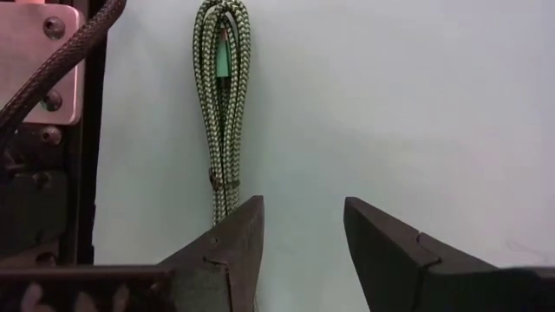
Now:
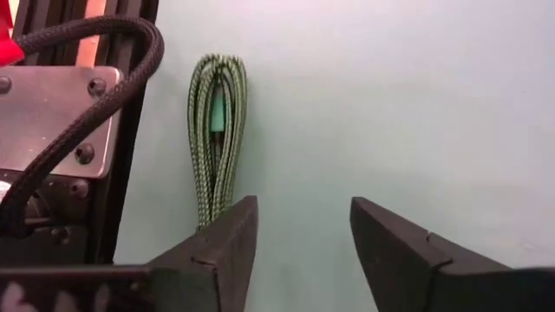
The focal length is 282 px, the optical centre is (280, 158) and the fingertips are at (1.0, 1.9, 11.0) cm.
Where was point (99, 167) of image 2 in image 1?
[70, 114]
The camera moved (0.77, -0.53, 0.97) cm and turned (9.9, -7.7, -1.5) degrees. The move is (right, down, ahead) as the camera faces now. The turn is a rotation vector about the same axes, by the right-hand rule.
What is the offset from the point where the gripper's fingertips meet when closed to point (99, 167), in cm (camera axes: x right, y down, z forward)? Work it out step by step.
Match in image 1: (70, 114)
Lens distortion: small
Corrected for the turn = (70, 114) rotated by (-9.9, 7.7, 1.5) degrees = (126, 160)
Disparity in x = 126 - 99 = 27 px
Pixels from centre = 126 - 280 = -154 px
Depth = (focal length * move right - pixels from centre * move ahead) / disparity = (282 * 0.77 - (-154) * 0.97) / 27 = (217.14 - (-149.38)) / 27 = 366.52 / 27 = 13.6 cm
Right of the camera = (x - centre x) * depth / focal length = (99 - 280) * 13.6 / 282 = -8.7 cm
Down from the camera = (y - centre y) * depth / focal length = (167 - 158) * 13.6 / 282 = 0.4 cm
Offset = (right, down, depth) - fingertips = (-8.7, 0.4, 13.6) - (1.0, 1.9, 11.0) = (-9.7, -1.5, 2.6) cm
Would closing now pinch that exact spot? no
